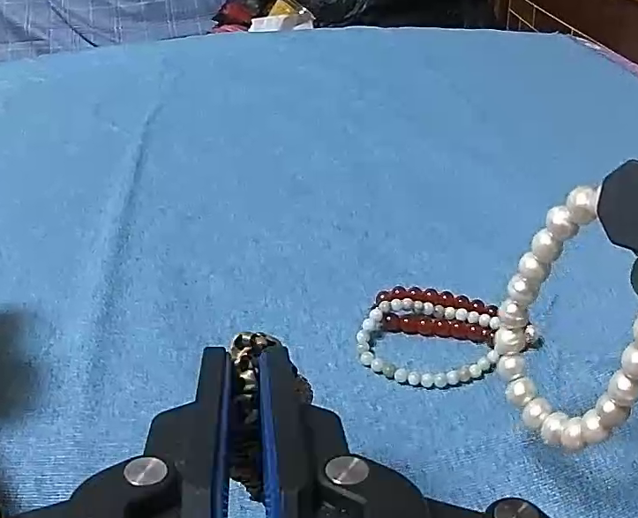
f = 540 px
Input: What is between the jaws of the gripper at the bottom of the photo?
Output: A dark, gold-toned beaded item
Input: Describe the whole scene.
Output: A black gripper with blue-lined jaws reaches over a blue cloth surface, with a dark gold-toned beaded item between its jaws. To the right, a red bead bracelet and a pale bead bracelet lie overlapping on the cloth, and a string of larger pearly beads hangs from a black part at the right edge. Some clutter and a checked cloth can be seen in the background.
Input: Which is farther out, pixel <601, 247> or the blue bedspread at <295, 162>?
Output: blue bedspread at <295, 162>
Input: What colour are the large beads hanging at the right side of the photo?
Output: Pearly white or cream
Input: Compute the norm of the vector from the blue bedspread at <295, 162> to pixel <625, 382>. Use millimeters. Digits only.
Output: 276
